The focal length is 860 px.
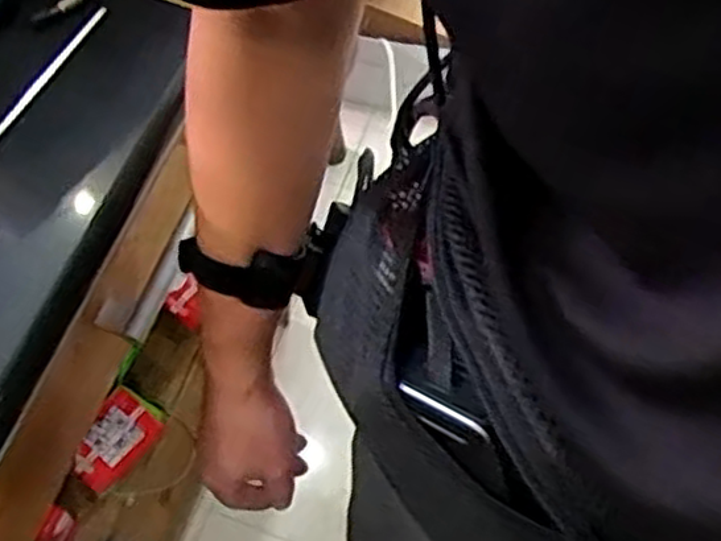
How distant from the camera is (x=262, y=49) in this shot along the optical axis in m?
0.40

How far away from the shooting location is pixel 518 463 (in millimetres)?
303

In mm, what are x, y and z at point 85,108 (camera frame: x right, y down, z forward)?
(-165, -97, 494)

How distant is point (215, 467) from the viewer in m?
0.57

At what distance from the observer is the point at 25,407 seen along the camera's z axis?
412 millimetres

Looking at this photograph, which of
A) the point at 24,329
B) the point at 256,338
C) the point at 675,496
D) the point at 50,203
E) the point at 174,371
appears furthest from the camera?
the point at 174,371

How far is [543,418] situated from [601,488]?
28 mm

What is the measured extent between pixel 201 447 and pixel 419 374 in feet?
2.94

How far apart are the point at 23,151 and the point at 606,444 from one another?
35.1 centimetres

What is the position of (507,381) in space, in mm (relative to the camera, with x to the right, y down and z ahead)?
(48, 37, 297)

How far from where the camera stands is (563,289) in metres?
0.27

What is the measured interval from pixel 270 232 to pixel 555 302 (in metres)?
0.23

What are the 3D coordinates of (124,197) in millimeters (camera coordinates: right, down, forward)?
(-132, -41, 468)

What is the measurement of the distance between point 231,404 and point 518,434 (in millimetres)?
273

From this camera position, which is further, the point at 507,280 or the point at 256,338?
the point at 256,338

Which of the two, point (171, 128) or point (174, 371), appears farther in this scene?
point (174, 371)

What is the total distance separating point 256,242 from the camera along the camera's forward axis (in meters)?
0.47

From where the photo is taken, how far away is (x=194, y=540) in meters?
1.20

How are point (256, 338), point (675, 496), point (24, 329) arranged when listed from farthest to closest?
point (256, 338)
point (24, 329)
point (675, 496)

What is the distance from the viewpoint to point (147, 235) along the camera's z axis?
0.57 m

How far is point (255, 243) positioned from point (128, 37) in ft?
0.53

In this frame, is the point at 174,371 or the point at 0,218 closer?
the point at 0,218

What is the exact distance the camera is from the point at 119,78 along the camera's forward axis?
50.4 cm
